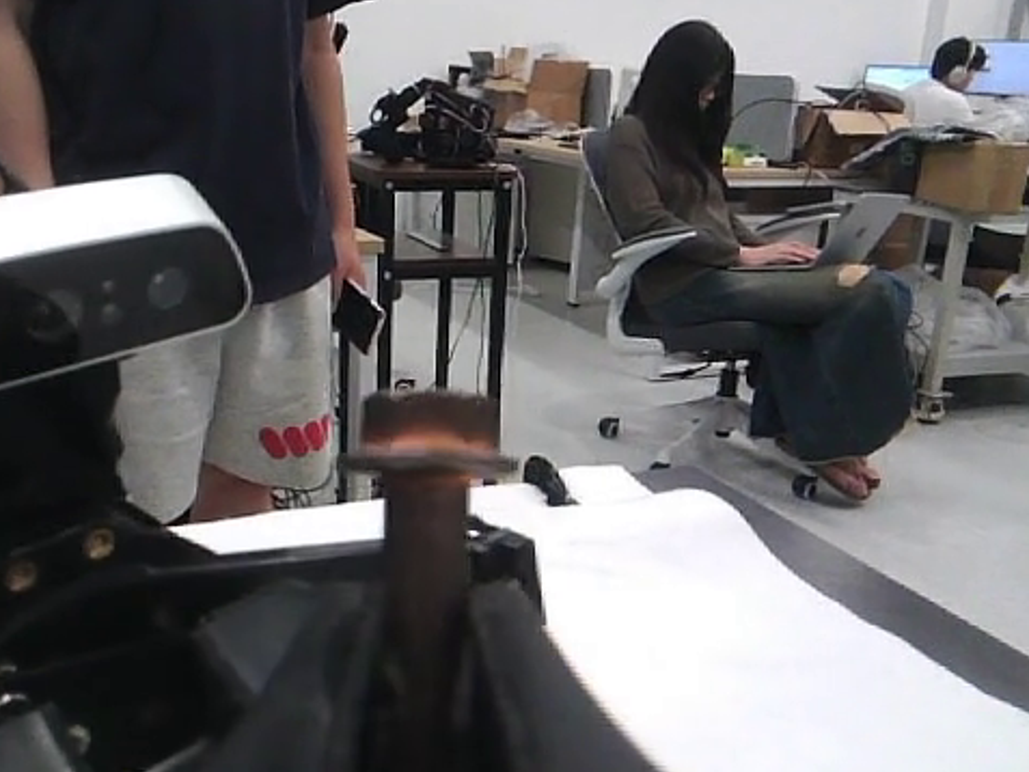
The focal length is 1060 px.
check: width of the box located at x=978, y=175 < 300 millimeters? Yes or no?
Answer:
Yes.
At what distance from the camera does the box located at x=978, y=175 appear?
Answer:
129 inches.
